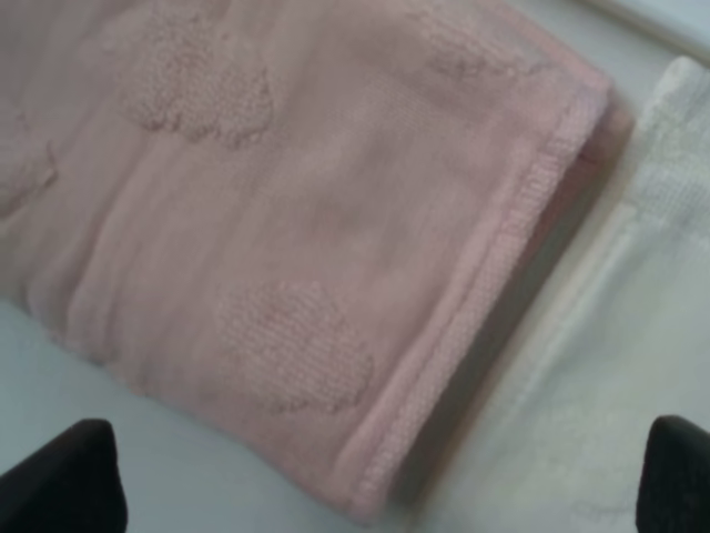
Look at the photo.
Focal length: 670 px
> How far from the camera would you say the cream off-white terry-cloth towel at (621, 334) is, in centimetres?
about 17 cm
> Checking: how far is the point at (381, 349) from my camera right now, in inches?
about 6 in
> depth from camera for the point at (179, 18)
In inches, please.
about 6 in
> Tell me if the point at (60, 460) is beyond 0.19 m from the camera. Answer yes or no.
no
